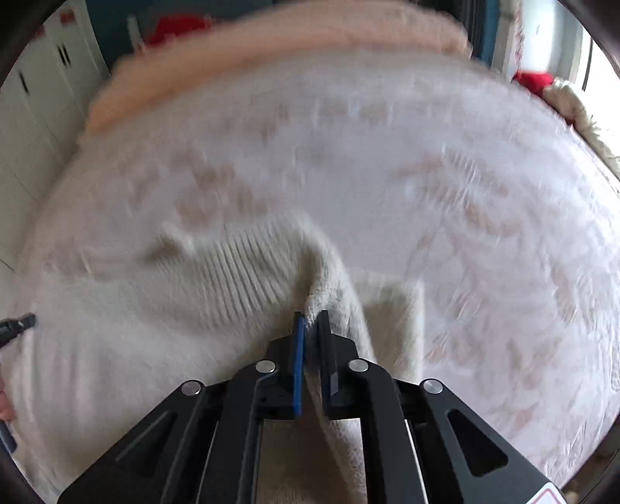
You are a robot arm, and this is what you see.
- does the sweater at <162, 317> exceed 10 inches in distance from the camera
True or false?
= False.
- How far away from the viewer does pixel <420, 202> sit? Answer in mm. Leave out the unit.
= 198
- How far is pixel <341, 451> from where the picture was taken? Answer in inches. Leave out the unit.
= 3.6
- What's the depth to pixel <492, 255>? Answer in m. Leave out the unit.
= 0.161
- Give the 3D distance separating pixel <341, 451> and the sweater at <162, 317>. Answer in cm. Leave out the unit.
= 15.0
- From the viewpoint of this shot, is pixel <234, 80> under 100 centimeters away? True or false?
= True.
